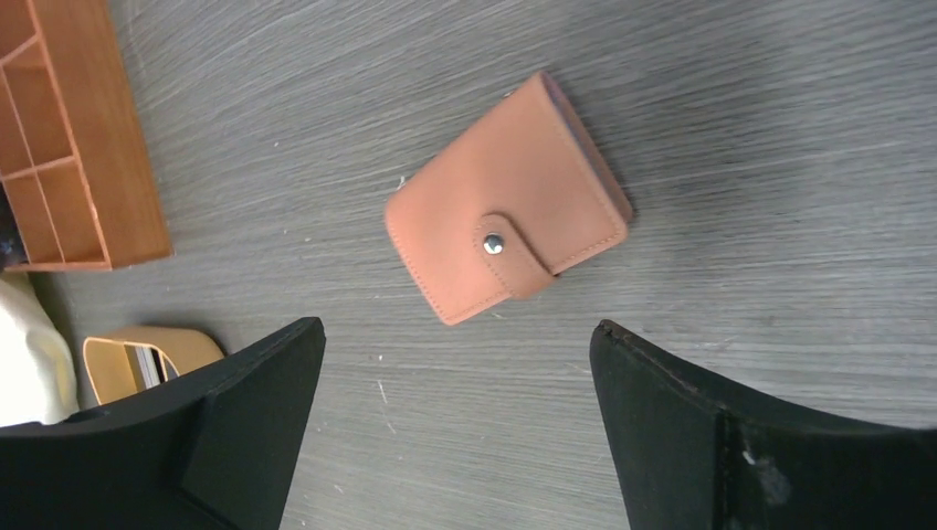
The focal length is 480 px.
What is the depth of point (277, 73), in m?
0.287
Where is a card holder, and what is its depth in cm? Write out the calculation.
Position in the image: (512, 209)
Edges: (405, 262), (595, 147)
Apparent size = sqrt((595 - 405)^2 + (262 - 147)^2) = 222 px
Real size ≈ 10.6 cm
Depth = focal length * real size / apparent size = 480 * 10.6 / 222 = 22.9 cm
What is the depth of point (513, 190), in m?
0.206
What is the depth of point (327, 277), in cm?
31.0
